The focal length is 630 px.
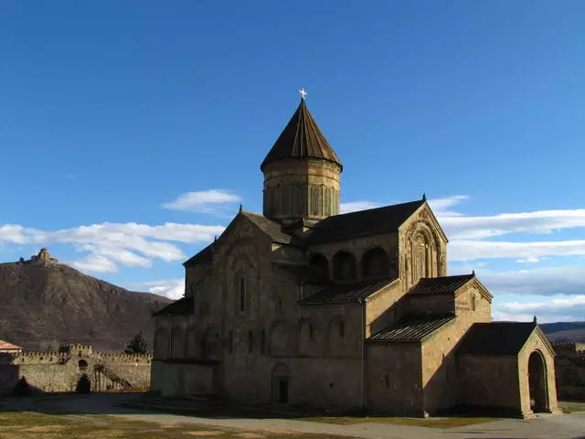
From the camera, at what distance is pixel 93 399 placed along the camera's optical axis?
4016cm

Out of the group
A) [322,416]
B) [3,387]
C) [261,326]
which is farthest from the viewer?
[3,387]

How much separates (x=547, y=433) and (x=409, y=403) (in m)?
6.83

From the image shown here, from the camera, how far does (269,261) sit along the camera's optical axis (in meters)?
36.5

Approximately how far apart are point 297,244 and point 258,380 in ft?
27.3

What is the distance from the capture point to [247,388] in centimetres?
3631

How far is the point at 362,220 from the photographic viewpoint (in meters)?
37.3

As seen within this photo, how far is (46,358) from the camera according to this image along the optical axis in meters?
47.9

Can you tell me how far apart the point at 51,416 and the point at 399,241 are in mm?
19656

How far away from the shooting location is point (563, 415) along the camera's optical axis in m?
30.2

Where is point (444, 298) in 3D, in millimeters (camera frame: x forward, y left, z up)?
(32312, -7847, -4077)

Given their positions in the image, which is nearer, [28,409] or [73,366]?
[28,409]

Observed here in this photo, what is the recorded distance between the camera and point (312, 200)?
4125 cm

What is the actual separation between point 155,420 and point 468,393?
15.0 m

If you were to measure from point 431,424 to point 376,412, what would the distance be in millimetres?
4396

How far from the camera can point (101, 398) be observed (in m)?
41.0

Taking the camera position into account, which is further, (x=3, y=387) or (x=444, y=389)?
(x=3, y=387)

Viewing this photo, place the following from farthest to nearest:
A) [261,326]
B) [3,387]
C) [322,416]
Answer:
1. [3,387]
2. [261,326]
3. [322,416]

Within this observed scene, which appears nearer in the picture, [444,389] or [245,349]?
[444,389]

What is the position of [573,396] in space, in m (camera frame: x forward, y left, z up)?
(40.75, -18.28, -11.50)

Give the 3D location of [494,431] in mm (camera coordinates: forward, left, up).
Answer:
(24422, -7854, -8246)

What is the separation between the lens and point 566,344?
157 feet

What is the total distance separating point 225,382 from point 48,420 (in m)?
11.7
